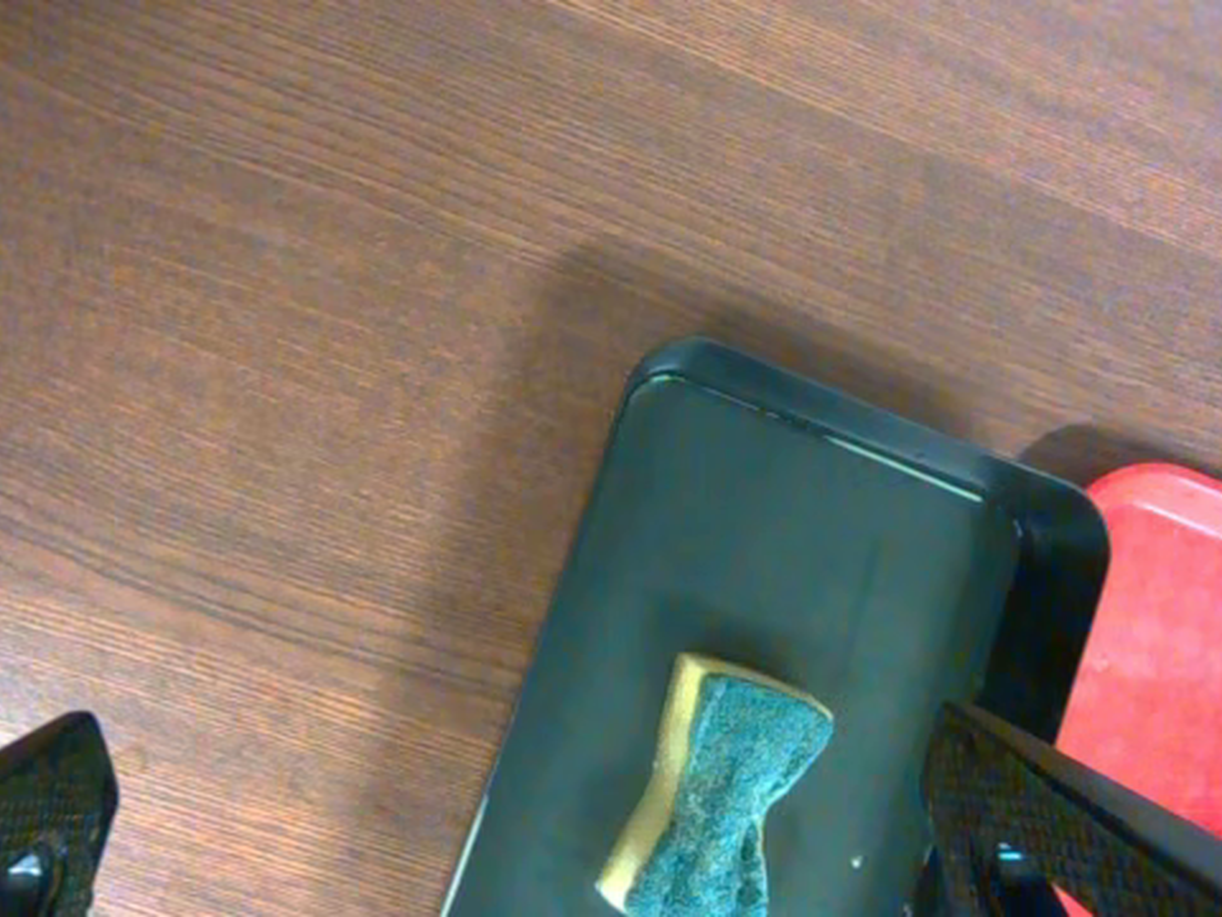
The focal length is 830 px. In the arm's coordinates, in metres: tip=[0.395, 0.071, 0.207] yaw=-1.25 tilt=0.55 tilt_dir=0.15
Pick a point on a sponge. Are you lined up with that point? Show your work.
Sponge: at (719, 816)
Where the gripper would land: (462, 599)
Error right in the picture ~ 0.091 m
Error up in the picture ~ -0.073 m
Picture right, in the arm's axes = (cos(yaw), sin(yaw)) = (cos(-1.25), sin(-1.25)) = (0.315, -0.949)
Picture up, in the arm's axes = (-sin(yaw), cos(yaw)) = (0.949, 0.315)
Move = error right * picture right + error up * picture up = 0.091 * (0.315, -0.949) + (-0.073) * (0.949, 0.315) = (-0.041, -0.109) m
New position = tip + move = (0.395, 0.071) + (-0.041, -0.109) = (0.354, -0.038) m
Distance to move = sqrt((-0.041)**2 + (-0.109)**2) = 0.116 m
Lined up (within 0.02 m)? 0.116 >= 0.02, so no
